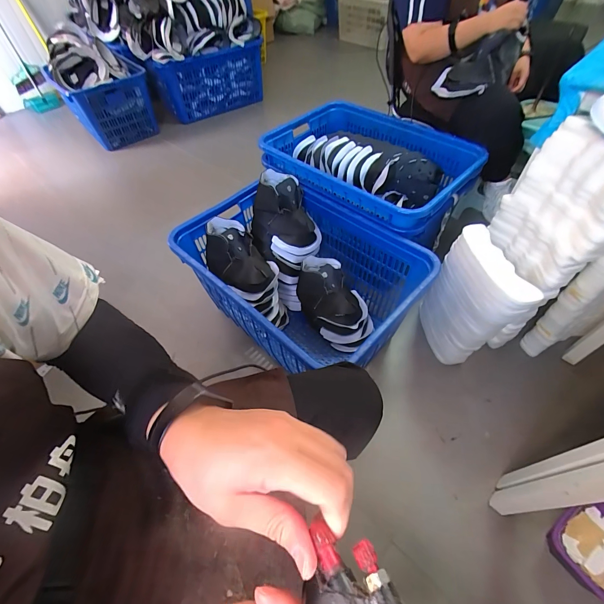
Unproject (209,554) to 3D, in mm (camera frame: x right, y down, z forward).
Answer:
(-109, 297, 369)

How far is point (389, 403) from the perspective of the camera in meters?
1.046

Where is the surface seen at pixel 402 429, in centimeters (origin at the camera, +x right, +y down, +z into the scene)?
(32.2, 40.8, 100.8)

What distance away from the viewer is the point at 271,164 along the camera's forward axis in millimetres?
1277

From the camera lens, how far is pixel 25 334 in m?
0.292

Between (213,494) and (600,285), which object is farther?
(600,285)

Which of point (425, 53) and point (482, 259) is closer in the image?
point (482, 259)

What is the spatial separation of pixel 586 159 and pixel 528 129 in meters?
0.620

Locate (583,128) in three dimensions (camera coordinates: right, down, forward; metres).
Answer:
(0.670, -0.415, 0.749)

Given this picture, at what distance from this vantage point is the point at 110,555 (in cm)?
31.1

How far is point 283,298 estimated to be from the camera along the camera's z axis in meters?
1.281

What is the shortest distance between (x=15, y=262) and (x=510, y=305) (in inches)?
36.20

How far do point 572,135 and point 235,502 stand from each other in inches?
41.58

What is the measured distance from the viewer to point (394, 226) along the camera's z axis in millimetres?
1003

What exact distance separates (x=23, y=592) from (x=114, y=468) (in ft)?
0.439

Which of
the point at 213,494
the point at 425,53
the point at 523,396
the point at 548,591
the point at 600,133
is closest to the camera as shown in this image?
the point at 213,494

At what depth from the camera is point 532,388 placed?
1.091m

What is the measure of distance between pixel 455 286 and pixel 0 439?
39.96 inches

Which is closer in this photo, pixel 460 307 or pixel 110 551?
pixel 110 551

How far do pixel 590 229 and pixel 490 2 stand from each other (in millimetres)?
1177

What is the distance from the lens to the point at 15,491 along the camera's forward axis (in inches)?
10.16

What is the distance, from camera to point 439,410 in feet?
3.377

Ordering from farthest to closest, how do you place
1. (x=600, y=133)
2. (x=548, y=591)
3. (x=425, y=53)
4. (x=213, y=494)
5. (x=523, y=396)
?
1. (x=425, y=53)
2. (x=523, y=396)
3. (x=548, y=591)
4. (x=600, y=133)
5. (x=213, y=494)
